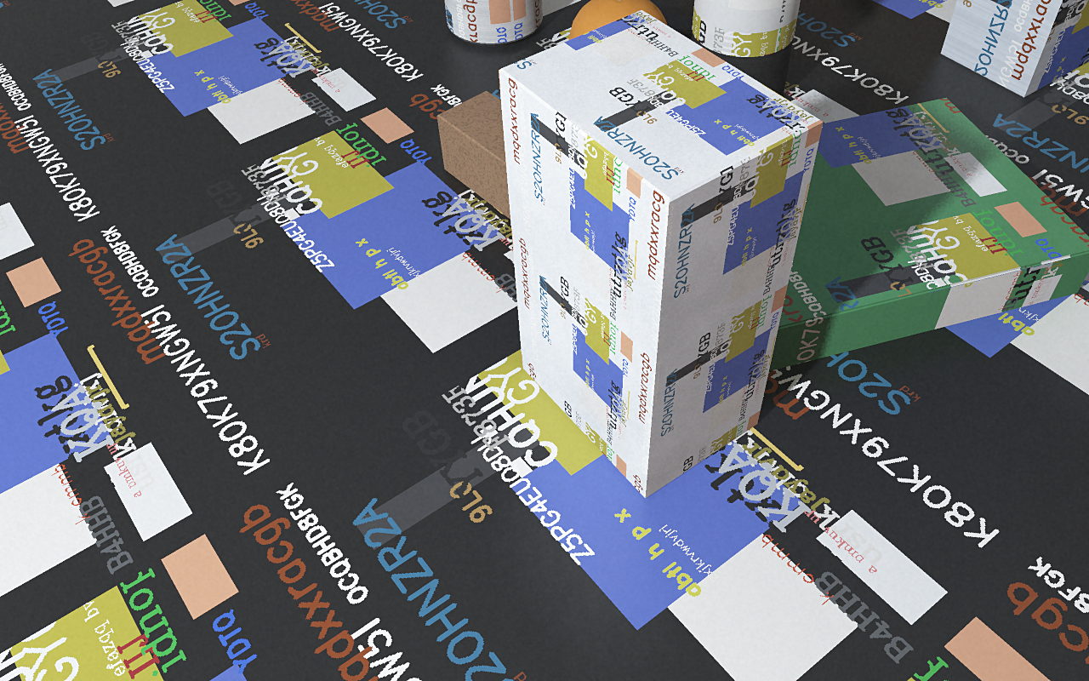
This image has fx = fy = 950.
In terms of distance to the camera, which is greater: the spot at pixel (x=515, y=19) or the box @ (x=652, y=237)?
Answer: The spot at pixel (x=515, y=19)
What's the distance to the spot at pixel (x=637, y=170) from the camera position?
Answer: 28.6 cm
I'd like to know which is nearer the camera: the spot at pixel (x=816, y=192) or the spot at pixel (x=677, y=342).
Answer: The spot at pixel (x=677, y=342)
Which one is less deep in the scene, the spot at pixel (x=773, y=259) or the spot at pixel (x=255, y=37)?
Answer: The spot at pixel (x=773, y=259)
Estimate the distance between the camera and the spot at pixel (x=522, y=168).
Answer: 34.7 cm
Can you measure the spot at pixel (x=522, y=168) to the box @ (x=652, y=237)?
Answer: 7.4 cm
